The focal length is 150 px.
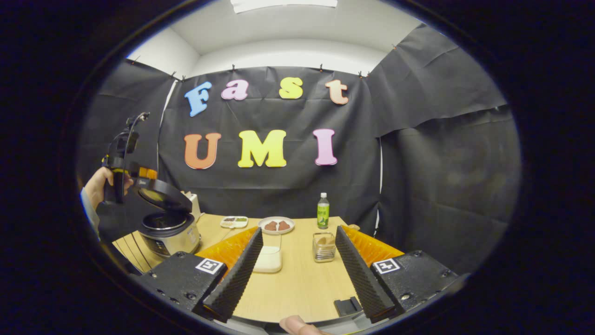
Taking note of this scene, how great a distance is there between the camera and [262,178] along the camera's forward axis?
1040 millimetres

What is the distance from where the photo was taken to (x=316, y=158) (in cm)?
106.8

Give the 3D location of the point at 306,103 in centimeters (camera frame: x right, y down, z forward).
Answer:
(7.6, -60.3, 107.7)

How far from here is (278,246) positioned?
53.9 centimetres

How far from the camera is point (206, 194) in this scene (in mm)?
946

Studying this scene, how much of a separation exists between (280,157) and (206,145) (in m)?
0.58

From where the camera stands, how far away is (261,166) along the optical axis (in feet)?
3.43

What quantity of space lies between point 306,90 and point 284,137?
497 mm

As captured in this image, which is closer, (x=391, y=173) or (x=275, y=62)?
(x=391, y=173)

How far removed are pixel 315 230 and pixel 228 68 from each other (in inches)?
62.21

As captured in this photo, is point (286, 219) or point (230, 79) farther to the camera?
point (230, 79)

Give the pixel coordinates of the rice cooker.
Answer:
(168, 227)

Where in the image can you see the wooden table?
(297,283)

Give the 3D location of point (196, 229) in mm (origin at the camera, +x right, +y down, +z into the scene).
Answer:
(-387, 257, 435)

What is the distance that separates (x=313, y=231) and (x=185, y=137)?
1.18 m

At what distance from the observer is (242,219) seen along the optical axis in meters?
0.81

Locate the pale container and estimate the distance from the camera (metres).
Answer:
[267, 258], 0.373 metres

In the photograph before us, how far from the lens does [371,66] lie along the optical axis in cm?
107.8

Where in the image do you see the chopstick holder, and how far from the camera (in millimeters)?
(323,248), 435 millimeters

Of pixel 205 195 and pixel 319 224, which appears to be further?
pixel 205 195

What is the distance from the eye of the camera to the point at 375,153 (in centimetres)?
105.4
